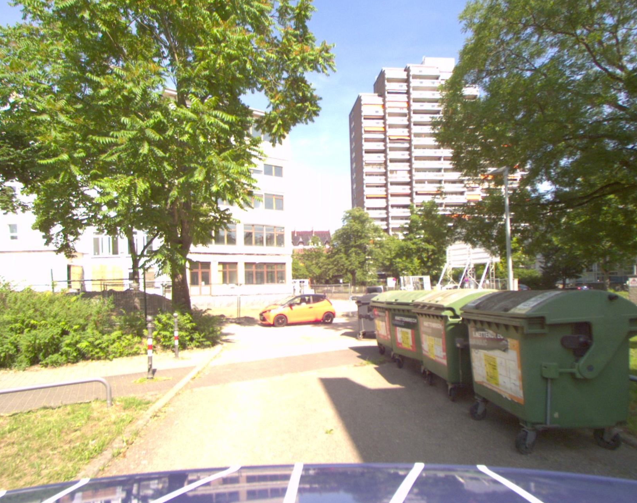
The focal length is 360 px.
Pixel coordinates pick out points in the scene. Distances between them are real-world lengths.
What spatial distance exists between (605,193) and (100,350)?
1838 cm

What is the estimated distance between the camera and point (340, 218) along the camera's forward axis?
52226 mm

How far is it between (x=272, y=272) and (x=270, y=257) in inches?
217

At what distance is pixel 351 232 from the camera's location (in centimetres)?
5109

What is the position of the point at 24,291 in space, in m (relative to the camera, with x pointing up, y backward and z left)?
(-0.94, -7.82, 6.83)

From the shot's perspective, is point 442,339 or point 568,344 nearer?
point 568,344

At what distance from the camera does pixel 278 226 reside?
40717mm

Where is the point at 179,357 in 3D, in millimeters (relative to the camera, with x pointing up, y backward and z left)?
(-2625, -8438, 3470)

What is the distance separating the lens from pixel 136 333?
8897 mm

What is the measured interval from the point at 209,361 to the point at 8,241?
1516 inches

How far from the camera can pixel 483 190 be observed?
52.6 ft

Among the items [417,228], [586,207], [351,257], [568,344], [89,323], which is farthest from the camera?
[351,257]

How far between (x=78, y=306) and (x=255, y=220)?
31092mm

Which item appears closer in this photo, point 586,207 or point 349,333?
point 349,333

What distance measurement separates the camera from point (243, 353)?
30.6 ft

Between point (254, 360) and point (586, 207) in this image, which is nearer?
point (254, 360)

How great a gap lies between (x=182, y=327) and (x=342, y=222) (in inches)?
1819

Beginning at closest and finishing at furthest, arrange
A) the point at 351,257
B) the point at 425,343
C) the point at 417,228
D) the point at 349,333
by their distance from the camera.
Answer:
the point at 425,343 → the point at 349,333 → the point at 417,228 → the point at 351,257

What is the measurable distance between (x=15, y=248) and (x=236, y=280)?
21.9m

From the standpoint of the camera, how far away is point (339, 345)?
34.8ft

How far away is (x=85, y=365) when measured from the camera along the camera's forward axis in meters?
7.45

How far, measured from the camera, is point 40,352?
6782mm

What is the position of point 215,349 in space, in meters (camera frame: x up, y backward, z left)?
(-2.69, -9.36, 2.84)
